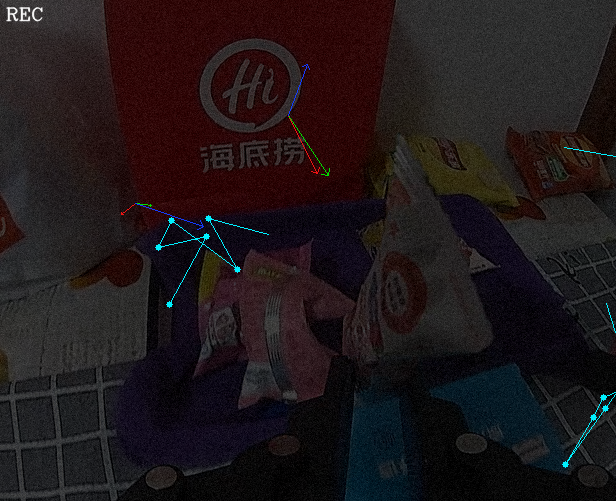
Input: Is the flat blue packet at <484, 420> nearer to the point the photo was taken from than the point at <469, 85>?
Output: Yes
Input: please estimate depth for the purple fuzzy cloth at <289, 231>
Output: 0.382 m
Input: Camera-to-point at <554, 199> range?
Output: 0.491 m
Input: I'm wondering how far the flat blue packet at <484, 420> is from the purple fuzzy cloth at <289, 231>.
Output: 0.246 m
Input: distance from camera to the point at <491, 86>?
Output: 0.480 m
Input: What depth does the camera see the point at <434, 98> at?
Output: 0.474 m
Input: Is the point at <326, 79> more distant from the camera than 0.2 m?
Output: Yes
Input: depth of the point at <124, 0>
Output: 0.227 m
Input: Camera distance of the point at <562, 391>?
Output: 0.271 m
